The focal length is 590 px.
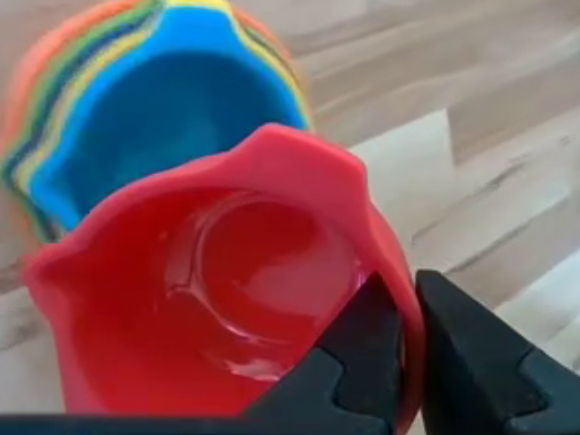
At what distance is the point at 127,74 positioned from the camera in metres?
0.140

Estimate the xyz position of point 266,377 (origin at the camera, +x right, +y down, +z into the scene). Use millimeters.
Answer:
(-4, 33, 125)

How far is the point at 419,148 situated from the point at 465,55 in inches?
2.08

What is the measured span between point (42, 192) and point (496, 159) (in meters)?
0.247

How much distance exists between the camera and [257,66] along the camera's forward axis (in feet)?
0.510

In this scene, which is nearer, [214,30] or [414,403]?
[414,403]

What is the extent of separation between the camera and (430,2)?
264mm

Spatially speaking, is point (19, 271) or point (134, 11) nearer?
point (134, 11)

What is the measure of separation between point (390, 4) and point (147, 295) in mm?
183

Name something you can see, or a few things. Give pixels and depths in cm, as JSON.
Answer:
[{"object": "blue cup", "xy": [163, 94], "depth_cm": 15.1}, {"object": "red cup", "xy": [225, 293], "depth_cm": 12.6}]

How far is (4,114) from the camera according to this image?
0.620 ft

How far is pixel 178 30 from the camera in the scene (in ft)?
0.468

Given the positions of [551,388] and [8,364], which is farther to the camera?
[8,364]

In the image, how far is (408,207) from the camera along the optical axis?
0.290 metres

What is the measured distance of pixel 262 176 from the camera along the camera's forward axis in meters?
0.097

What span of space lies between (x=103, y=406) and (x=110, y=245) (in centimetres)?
3.0

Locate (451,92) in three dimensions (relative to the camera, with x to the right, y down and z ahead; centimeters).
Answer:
(8.0, -6.2, 28.5)

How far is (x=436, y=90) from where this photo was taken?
0.280m
